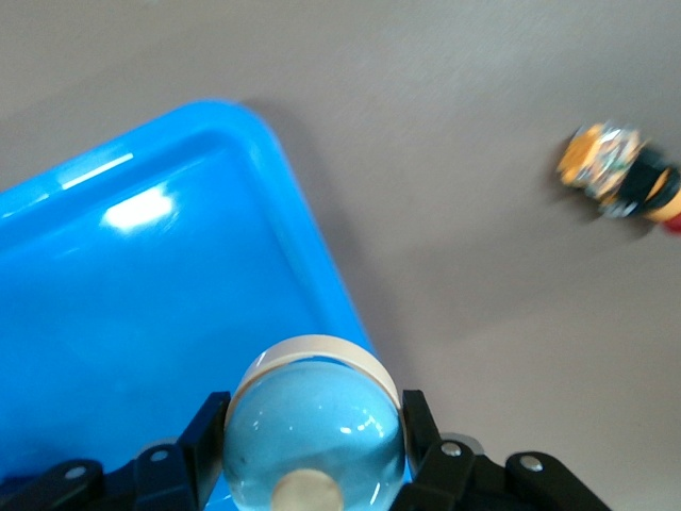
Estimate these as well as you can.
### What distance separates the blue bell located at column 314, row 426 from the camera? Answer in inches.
4.6 in

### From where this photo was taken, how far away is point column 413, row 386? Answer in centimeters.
27.8 cm

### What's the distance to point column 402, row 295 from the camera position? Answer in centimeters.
26.2 cm

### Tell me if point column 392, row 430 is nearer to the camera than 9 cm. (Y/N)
N

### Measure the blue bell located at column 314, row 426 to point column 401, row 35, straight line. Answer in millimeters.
207 mm

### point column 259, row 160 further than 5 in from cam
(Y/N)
Y

